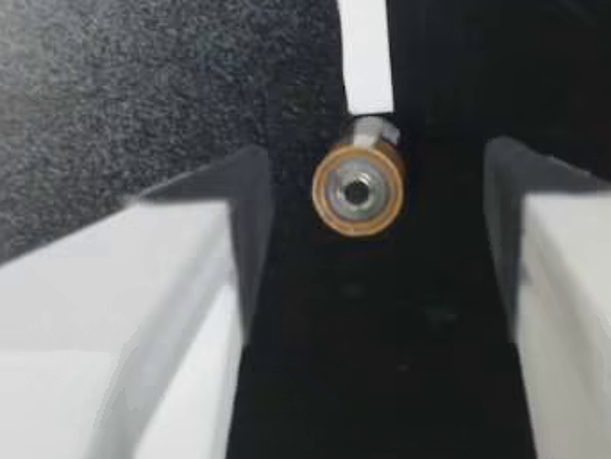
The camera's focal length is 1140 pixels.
What's the depth to the spot at pixel (467, 443)?

22.4 cm.

the depth at the spot at pixel (436, 256)?

21.9 cm.

Estimate how far from the lens the spot at pixel (208, 91) is.

21.8 cm.

Determine whether the spot at pixel (270, 133) is located at a distance greater than 11 cm from the camera. True or false?

True.

depth of the spot at pixel (370, 404)

22.5 cm.

distance the spot at pixel (436, 256) and the spot at pixel (370, 404)

3.2 cm.

Give me the range from the camera to the spot at pixel (422, 18).

21.2 cm.

